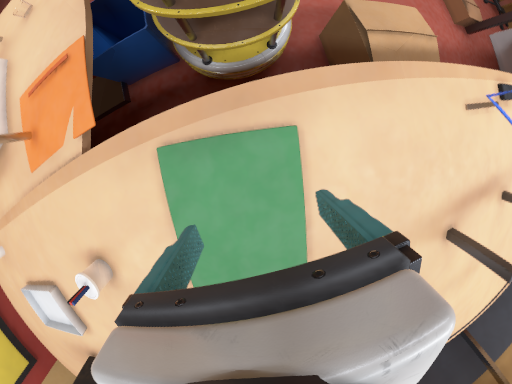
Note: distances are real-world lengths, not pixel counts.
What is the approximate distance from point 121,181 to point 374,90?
532 millimetres

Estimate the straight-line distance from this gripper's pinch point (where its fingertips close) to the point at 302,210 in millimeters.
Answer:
203

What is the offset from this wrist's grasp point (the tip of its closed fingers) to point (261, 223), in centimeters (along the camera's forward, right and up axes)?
(19.0, 0.9, -3.1)

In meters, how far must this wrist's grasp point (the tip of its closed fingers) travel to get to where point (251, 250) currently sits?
0.222

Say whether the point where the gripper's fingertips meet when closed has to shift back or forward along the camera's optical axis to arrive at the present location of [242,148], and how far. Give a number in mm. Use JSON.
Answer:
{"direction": "forward", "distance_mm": 156}

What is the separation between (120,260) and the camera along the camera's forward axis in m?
0.411

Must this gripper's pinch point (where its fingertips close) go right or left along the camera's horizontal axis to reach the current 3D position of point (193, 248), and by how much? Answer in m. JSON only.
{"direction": "left", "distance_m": 0.053}

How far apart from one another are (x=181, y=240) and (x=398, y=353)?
0.154 meters

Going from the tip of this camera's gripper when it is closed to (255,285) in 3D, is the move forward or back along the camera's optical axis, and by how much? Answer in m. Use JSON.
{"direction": "back", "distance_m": 0.117}

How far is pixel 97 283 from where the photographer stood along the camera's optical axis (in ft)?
1.157

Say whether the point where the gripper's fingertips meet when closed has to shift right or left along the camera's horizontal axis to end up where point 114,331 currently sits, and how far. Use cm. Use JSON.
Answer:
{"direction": "left", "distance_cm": 5.3}

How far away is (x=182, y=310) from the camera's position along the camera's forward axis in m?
0.061

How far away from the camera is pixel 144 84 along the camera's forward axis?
0.986 m

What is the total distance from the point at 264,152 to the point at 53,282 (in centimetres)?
85.7

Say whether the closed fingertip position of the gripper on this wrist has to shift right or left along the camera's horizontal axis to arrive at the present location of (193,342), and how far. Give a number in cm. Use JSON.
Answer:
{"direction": "left", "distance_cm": 1.9}

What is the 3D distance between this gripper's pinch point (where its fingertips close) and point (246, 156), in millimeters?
182

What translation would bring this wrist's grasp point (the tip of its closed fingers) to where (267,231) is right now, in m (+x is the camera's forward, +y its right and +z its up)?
(0.194, 0.020, -0.047)

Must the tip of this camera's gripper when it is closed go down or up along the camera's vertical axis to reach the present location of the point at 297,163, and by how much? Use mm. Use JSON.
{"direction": "up", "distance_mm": 74}

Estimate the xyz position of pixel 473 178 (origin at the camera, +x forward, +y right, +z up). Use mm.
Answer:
(368, 632, 39)

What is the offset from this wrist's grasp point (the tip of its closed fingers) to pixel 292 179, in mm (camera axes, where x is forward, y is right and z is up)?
(170, 61, 47)
